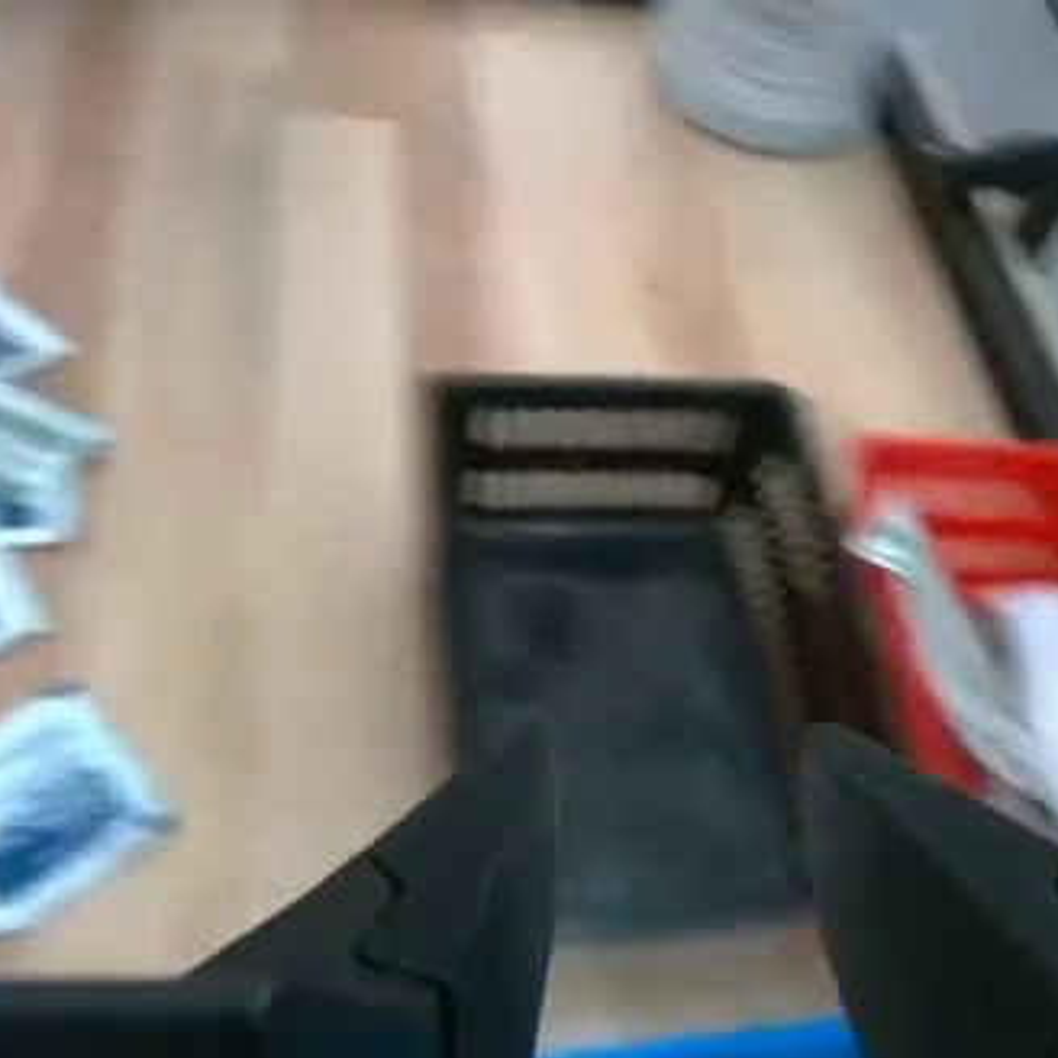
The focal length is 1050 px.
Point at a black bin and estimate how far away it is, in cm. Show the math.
Position in the image: (656, 630)
Endpoints: (638, 381), (685, 927)
Size in the image = √((685 - 638)² + (927 - 381)²) = 548 px
Real size ≈ 15.1 cm
Depth = focal length · real size / size in the image = 1050 · 15.1 / 548 = 28.9 cm
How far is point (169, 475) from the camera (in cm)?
32.1
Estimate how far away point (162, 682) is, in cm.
28.6
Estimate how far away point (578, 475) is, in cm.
32.2
